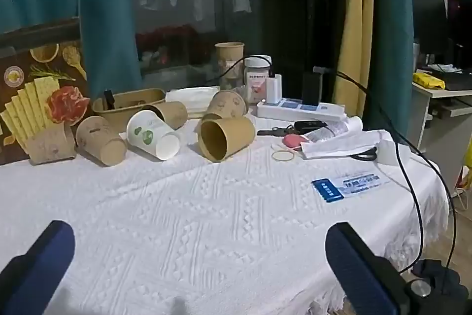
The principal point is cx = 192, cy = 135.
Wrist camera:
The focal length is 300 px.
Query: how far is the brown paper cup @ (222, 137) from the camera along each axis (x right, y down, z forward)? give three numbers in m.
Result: (0.042, 0.004, 0.519)
